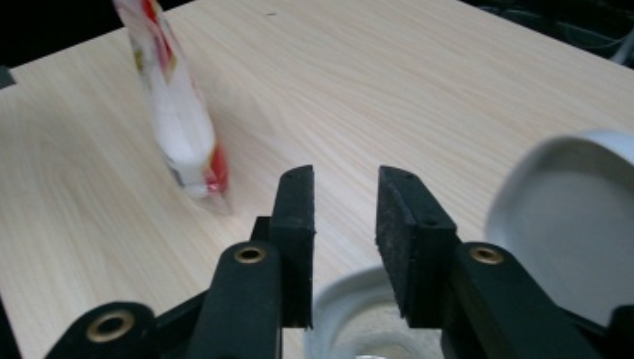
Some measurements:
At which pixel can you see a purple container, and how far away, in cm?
No purple container visible

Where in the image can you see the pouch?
(177, 122)

